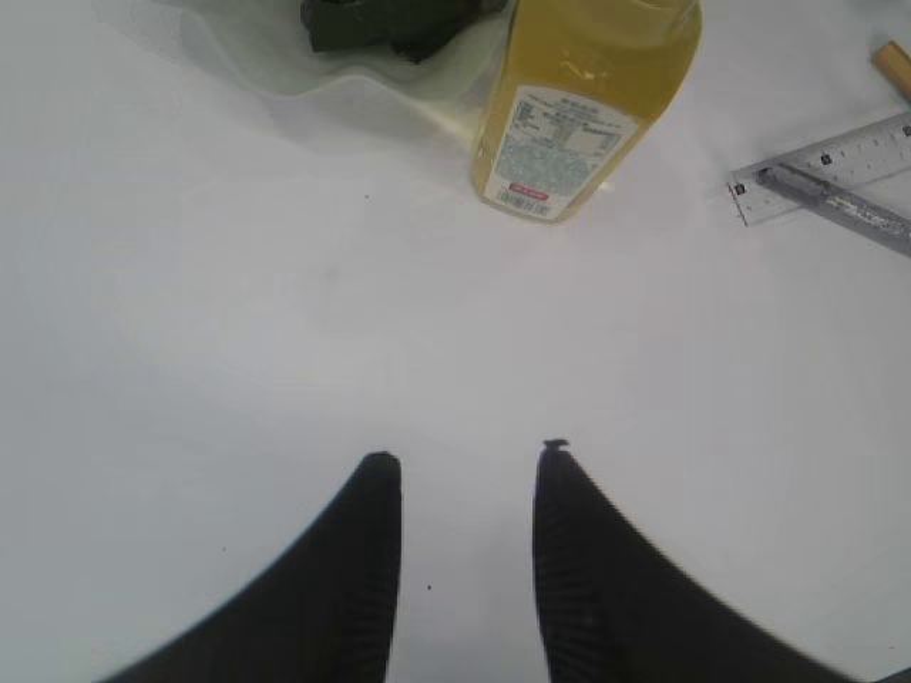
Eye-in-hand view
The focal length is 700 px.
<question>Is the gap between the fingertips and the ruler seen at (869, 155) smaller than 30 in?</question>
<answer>yes</answer>
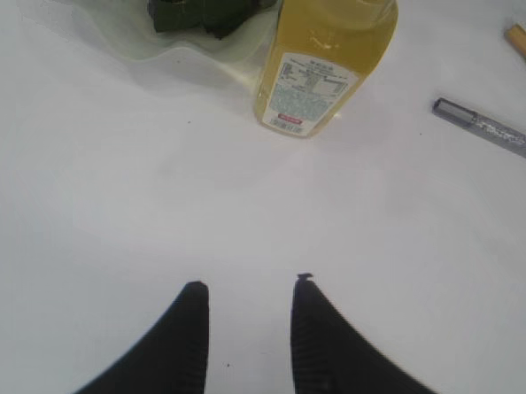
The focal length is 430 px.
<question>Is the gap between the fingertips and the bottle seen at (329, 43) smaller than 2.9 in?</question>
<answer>no</answer>
